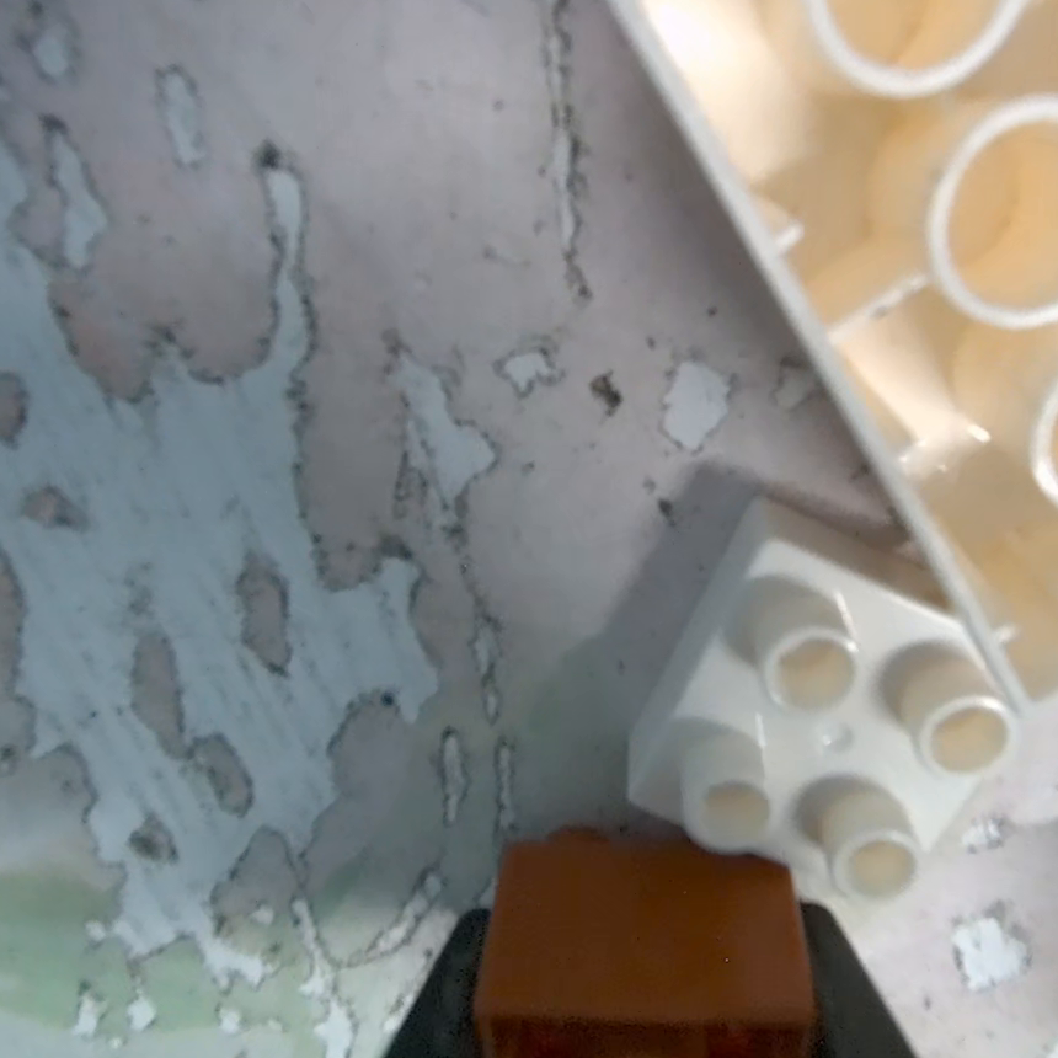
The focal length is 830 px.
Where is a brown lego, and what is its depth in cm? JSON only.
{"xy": [640, 910], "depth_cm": 8.4}
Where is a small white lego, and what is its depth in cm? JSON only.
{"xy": [818, 744], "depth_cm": 8.5}
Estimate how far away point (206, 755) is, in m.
0.09
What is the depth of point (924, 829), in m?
0.09
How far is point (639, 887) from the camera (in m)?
0.09
